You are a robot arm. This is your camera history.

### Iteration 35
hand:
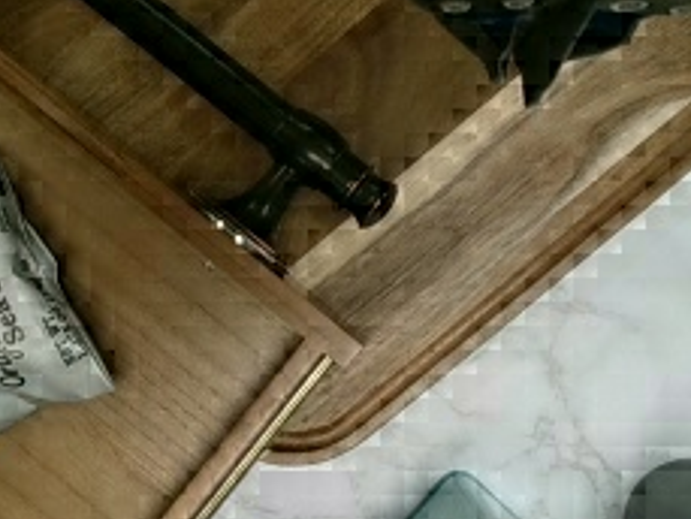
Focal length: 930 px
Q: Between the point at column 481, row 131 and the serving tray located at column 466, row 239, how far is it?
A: Approximately 2.2 inches.
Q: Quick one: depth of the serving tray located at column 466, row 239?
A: The depth is 18.4 inches.

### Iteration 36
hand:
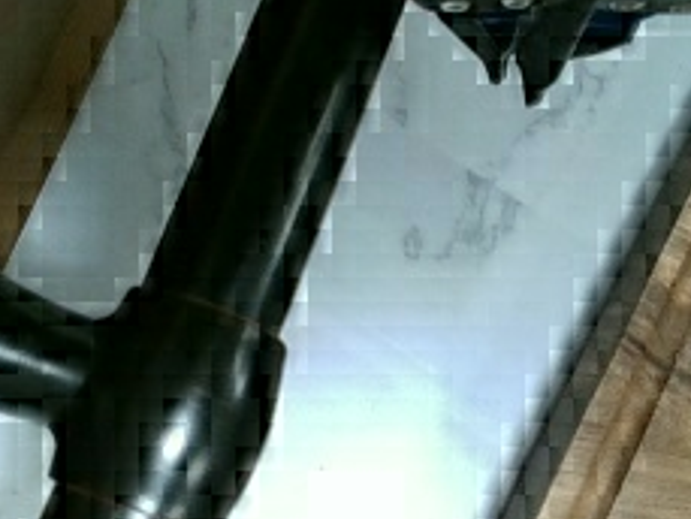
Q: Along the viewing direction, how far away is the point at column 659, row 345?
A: Roughly 8.5 inches from the viewpoint.
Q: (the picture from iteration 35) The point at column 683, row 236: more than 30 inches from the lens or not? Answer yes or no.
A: No
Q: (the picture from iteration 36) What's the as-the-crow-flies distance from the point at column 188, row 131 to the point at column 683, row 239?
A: About 4.7 inches.
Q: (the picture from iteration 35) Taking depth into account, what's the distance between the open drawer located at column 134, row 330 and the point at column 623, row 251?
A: About 10.0 inches.
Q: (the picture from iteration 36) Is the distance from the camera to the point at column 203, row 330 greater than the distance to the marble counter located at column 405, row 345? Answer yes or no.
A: No
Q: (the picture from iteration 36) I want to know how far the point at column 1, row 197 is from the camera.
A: Roughly 7.6 inches.
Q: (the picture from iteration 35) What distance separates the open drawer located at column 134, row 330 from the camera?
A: That's 18.1 inches.
